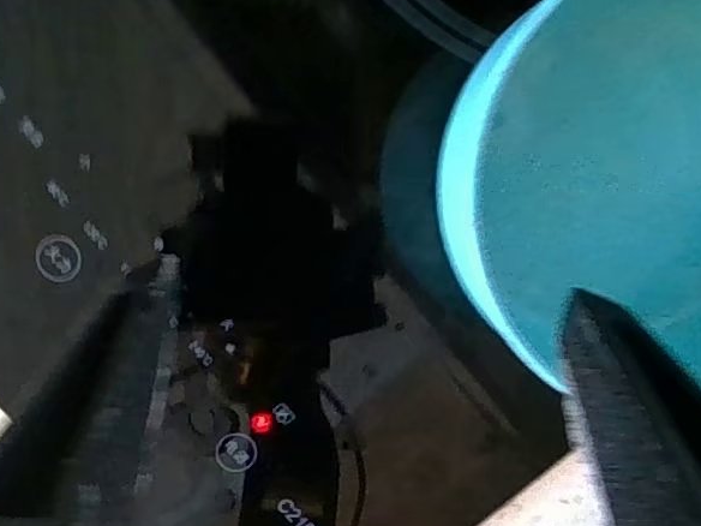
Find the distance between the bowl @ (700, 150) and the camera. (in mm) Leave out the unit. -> 226
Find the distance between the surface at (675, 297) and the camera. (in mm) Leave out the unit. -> 229
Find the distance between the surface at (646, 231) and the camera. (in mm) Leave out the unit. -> 229
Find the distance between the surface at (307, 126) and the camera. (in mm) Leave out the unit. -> 221
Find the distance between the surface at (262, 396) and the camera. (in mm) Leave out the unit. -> 230
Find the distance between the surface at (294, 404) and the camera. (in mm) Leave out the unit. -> 232
